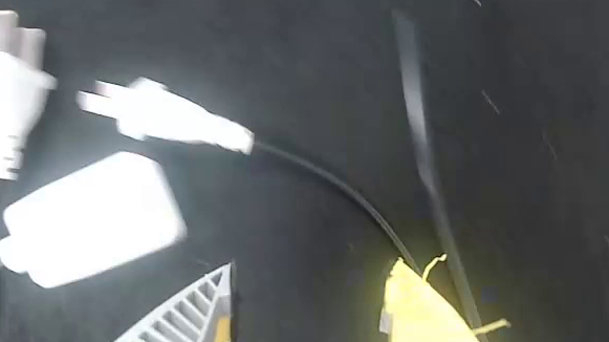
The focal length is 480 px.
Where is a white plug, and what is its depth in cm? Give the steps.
Pixel: (146, 109)
Edges: (95, 93), (251, 145)
Size in pixels = √((251 - 95)² + (145 - 93)²) = 164 px
Physical size ≈ 6.0 cm
Distance = focal length × physical size / size in pixels = 480 × 6.0 / 164 = 17.6 cm
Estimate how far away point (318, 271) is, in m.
0.179
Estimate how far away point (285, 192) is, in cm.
17.9
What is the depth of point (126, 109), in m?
0.175
